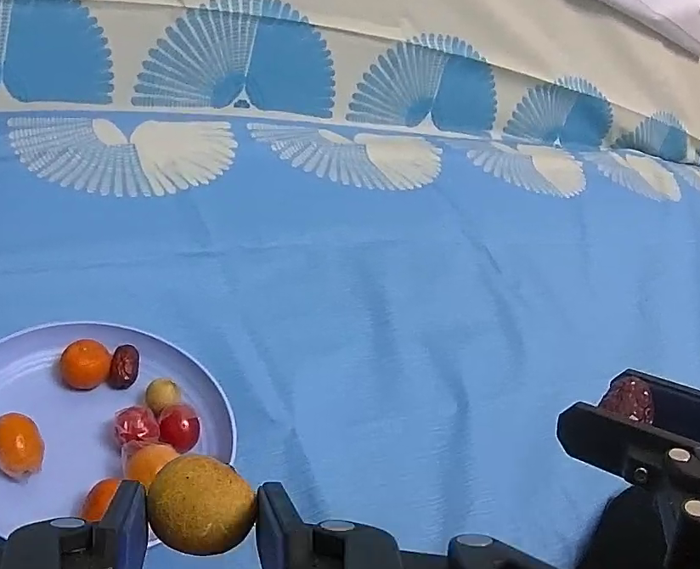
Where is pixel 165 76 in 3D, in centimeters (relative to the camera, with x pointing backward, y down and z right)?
(-73.0, -26.2, -21.8)

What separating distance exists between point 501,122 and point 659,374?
0.53 meters

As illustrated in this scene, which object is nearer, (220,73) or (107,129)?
(107,129)

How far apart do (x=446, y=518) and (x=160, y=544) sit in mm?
201

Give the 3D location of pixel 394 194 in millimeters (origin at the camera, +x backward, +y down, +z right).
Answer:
(-780, -112, 57)

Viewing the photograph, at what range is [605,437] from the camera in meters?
0.19

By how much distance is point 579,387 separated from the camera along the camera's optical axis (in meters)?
0.58

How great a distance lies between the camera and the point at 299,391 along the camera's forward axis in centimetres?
48.5

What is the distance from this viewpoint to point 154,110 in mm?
742

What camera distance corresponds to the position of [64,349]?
1.429 ft

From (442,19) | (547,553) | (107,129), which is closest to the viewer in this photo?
(547,553)

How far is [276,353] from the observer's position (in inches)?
20.20

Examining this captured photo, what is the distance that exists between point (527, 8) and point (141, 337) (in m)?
0.83

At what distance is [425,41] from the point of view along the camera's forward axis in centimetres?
88.2

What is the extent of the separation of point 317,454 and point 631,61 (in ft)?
3.38

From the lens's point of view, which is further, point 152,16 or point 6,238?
point 152,16

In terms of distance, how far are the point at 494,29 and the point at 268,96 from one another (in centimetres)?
38.9

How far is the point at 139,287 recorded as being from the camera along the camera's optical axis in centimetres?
53.4

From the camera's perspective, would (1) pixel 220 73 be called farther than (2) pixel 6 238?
Yes

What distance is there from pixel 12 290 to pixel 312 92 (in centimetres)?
50.6

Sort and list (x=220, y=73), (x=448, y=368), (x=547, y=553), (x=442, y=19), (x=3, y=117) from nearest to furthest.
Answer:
(x=547, y=553), (x=448, y=368), (x=3, y=117), (x=220, y=73), (x=442, y=19)

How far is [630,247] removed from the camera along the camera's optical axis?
0.86 metres

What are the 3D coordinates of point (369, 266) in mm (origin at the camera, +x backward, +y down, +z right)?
(-647, -19, 21)
